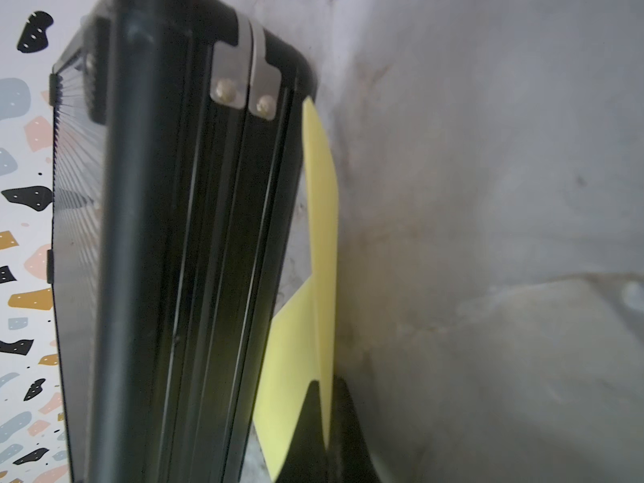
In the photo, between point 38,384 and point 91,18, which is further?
point 38,384

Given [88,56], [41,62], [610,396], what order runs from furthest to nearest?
[41,62]
[88,56]
[610,396]

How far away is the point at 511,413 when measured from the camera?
0.204ft

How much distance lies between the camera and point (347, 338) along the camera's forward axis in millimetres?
96

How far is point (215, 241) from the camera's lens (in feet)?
0.299

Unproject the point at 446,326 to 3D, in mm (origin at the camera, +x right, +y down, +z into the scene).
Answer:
(34, 21, 73)

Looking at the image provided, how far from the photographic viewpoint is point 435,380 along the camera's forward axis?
74 mm

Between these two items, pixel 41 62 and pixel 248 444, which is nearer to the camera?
pixel 248 444

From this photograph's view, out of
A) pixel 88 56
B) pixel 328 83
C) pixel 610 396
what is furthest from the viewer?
pixel 328 83

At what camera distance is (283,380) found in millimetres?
118

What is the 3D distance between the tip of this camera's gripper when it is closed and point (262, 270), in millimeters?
49

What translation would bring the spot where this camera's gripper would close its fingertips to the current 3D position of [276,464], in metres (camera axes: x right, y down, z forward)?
(-0.023, 0.044, 0.027)

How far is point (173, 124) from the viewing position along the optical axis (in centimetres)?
7.3

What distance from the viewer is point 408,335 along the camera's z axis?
0.262ft

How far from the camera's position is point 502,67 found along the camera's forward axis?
0.063 meters

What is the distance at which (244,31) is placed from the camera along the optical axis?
0.078 m

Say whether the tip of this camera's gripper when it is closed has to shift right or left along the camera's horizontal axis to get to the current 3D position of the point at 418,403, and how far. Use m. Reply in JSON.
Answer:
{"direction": "right", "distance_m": 0.025}

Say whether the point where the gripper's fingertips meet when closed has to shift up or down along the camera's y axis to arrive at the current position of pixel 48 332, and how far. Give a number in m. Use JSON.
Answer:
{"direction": "down", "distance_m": 0.079}

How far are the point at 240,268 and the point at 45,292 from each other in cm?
47.1

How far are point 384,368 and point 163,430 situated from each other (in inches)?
3.25

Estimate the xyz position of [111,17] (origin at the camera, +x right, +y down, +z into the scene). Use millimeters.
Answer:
(-51, -50, 66)

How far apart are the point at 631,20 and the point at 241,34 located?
3.44 inches

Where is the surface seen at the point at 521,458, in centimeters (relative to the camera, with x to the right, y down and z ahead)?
(4.6, 4.6, 6.1)

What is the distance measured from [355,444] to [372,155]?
0.251ft

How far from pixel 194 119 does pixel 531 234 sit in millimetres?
89

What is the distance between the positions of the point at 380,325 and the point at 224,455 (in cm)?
10.2

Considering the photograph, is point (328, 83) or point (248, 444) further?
point (248, 444)
